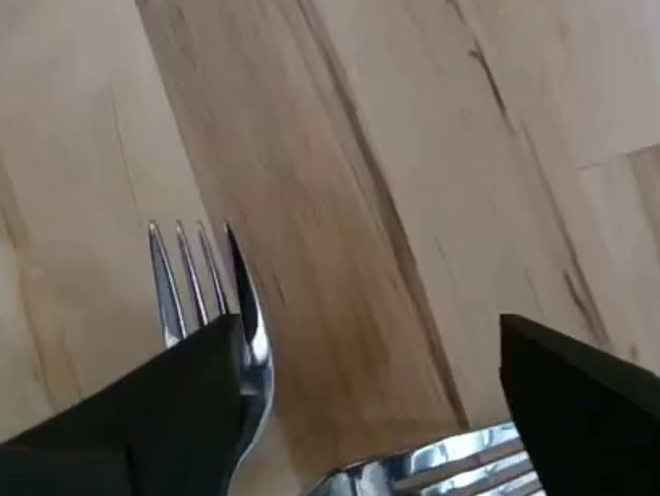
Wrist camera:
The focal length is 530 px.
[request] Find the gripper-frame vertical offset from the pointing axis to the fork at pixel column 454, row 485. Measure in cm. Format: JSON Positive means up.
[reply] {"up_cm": -4.5}
